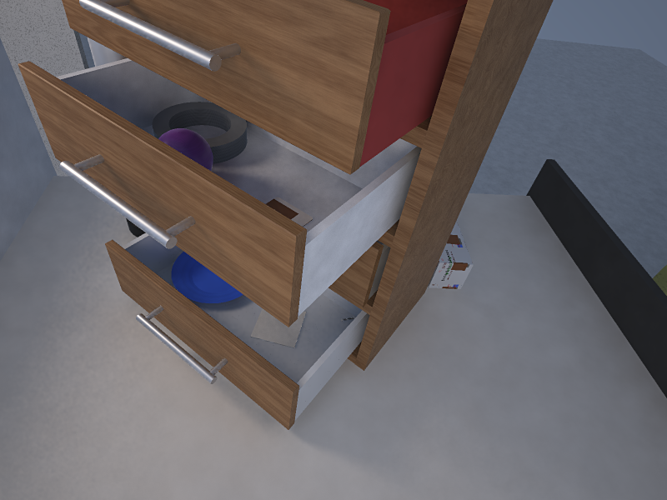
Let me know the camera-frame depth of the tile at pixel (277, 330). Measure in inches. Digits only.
25.9

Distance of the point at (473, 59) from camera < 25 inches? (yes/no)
Yes

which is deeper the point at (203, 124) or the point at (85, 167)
point at (203, 124)

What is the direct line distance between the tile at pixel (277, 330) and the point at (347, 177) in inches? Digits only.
11.0

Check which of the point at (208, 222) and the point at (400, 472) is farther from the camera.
point at (400, 472)

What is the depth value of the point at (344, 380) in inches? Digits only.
25.1

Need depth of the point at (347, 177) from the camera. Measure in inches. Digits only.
20.4

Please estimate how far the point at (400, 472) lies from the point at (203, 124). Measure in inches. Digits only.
21.2

